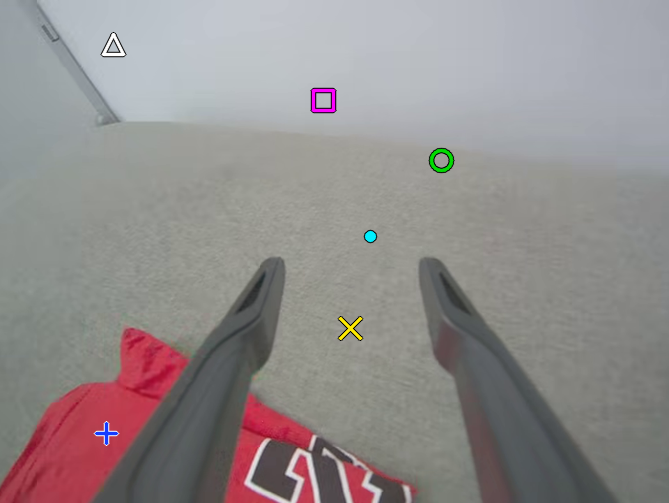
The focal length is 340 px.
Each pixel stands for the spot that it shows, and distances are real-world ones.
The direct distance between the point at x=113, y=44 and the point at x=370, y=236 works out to 78.9cm.
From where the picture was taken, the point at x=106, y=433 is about 20.8cm away.
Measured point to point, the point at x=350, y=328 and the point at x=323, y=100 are 47.6cm apart.
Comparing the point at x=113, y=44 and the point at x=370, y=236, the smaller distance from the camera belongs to the point at x=370, y=236.
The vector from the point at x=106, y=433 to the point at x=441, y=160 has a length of 37.0cm.
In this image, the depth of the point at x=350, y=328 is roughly 24.2cm.
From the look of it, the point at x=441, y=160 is 37.0cm from the camera.
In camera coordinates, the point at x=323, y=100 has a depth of 59.5cm.
